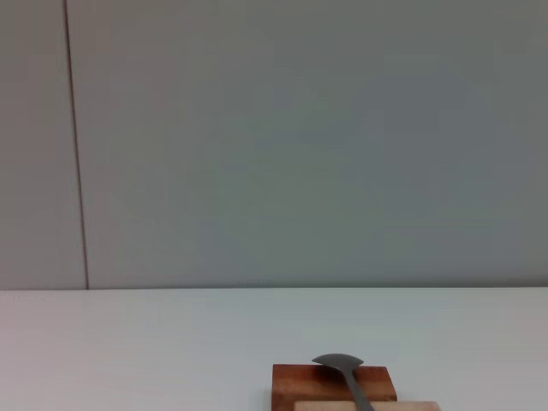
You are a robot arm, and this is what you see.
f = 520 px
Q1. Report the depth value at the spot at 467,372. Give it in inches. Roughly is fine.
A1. Maybe 12 in.

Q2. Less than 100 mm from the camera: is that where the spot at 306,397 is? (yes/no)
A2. no

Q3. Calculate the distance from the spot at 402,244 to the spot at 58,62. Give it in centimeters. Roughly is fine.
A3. It comes to 31 cm.

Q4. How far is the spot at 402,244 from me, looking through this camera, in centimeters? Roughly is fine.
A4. That's 45 cm.

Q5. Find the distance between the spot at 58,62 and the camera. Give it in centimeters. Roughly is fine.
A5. 41 cm, roughly.

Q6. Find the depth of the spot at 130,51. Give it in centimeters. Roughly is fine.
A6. 41 cm.

